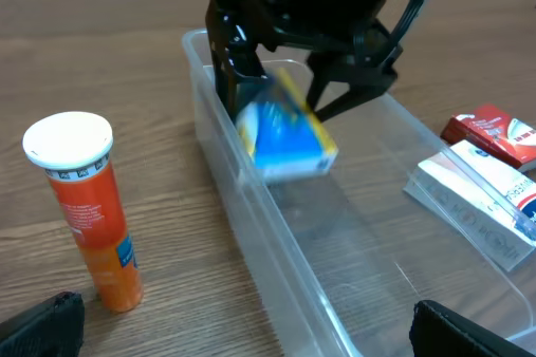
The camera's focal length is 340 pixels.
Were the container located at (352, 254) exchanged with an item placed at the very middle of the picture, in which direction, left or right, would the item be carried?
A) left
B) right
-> B)
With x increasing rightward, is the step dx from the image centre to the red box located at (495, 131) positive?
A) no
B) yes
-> B)
